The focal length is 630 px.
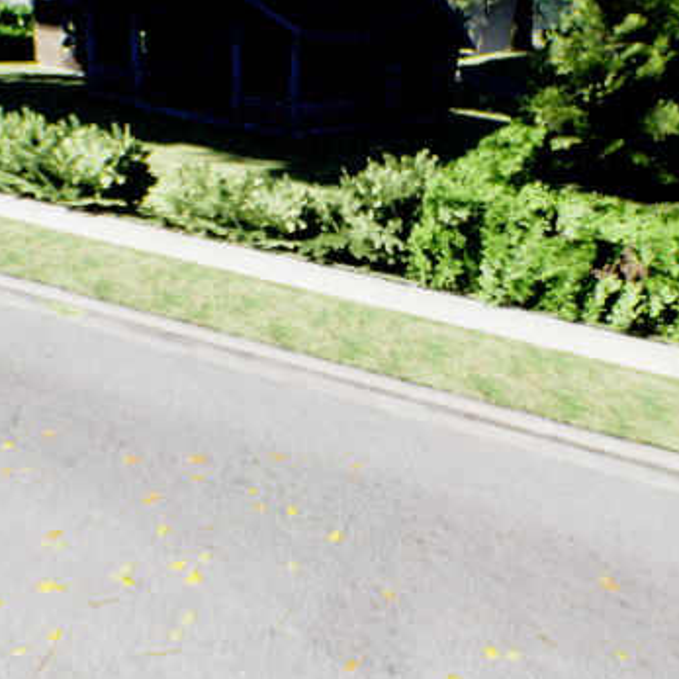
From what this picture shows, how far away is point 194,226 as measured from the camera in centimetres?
1146

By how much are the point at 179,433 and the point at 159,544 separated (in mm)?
1447

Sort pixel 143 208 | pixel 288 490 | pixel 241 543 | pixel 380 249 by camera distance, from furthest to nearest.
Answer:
1. pixel 143 208
2. pixel 380 249
3. pixel 288 490
4. pixel 241 543

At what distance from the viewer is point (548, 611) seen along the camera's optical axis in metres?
4.65

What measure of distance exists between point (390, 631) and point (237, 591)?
111 cm

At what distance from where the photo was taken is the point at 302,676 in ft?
13.3

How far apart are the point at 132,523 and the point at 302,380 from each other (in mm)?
2716

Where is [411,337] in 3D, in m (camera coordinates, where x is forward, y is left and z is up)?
(8.34, -0.98, 0.04)

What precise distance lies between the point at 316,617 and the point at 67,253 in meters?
7.48

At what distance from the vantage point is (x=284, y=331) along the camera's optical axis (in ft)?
26.7

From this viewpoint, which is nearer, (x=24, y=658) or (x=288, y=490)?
(x=24, y=658)

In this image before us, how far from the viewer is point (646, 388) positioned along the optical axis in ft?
25.2

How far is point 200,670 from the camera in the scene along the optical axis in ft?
13.2

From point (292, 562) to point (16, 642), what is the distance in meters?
1.83

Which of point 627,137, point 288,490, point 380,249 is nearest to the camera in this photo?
point 288,490

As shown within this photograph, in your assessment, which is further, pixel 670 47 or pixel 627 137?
pixel 627 137

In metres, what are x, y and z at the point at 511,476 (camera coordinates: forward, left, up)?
(6.05, -1.68, -1.31)

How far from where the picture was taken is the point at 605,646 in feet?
14.5

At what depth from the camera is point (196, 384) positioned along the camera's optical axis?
7.02m

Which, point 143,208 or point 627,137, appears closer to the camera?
point 143,208

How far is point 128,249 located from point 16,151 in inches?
154

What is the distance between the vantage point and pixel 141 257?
10.0m

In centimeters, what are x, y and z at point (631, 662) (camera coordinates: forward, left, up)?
(431, -201, -221)
